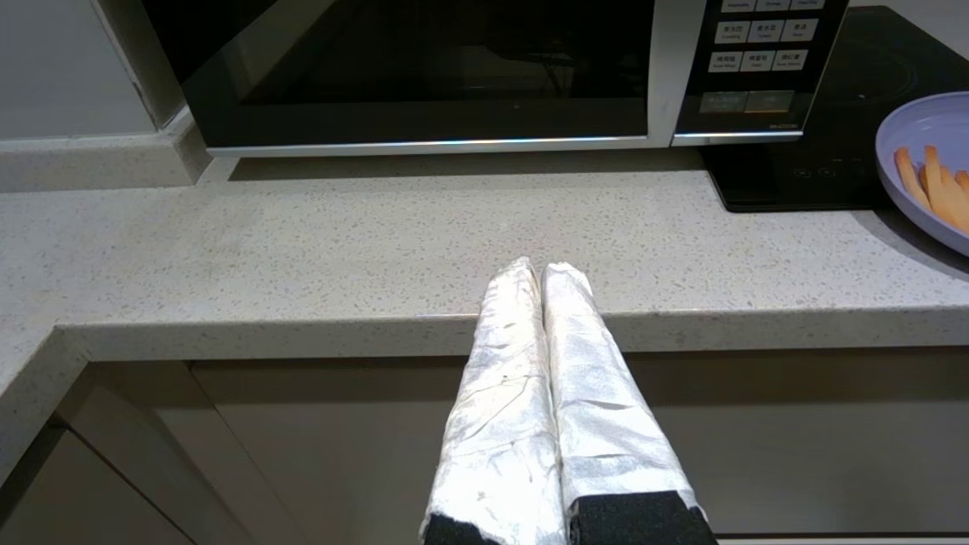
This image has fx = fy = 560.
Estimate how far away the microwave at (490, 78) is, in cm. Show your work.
Physical span ≈ 48.9 cm
Edges: (178, 78), (820, 78)
Span in pixels = 820 − 178 = 642 px
Distance = focal length × physical span / span in pixels = 560 × 48.9 / 642 = 42.7 cm
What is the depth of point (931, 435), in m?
0.437
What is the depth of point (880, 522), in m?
0.535
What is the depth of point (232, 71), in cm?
43.1
